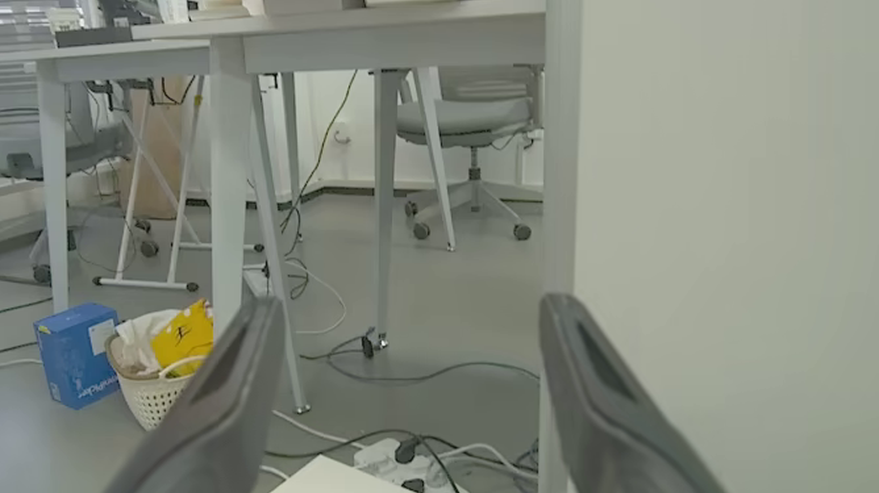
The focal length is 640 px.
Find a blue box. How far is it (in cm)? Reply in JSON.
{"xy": [74, 331], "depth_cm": 139.9}
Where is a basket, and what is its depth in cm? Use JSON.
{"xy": [150, 391], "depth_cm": 126.3}
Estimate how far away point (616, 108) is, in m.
0.525
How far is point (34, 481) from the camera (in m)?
1.192
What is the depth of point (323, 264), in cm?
229.3
